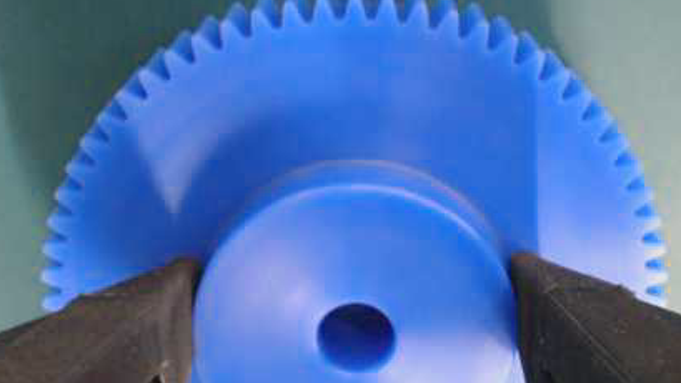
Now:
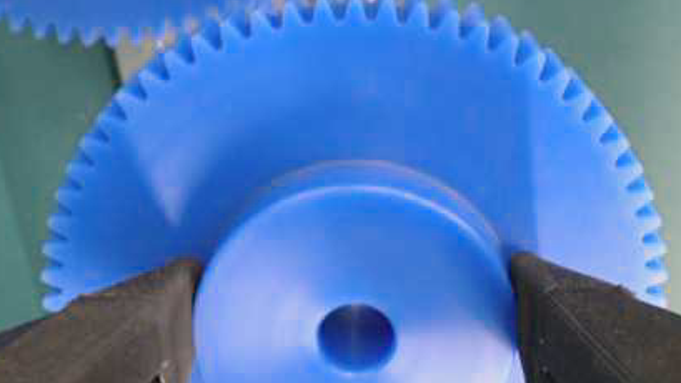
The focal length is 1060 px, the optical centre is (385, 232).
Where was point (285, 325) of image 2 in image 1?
moved
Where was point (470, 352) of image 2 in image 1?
moved
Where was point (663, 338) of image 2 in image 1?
on the gripper
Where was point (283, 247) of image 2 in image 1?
moved
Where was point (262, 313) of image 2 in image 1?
moved
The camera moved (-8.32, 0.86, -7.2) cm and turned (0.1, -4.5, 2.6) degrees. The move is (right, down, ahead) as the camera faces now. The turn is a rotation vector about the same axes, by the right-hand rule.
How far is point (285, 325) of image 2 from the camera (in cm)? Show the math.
Same point in image 1: it moved, so can't triangulate
Depth ~ 15.5 cm
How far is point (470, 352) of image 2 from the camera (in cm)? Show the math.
Same point in image 1: it moved, so can't triangulate
Depth ~ 15.7 cm
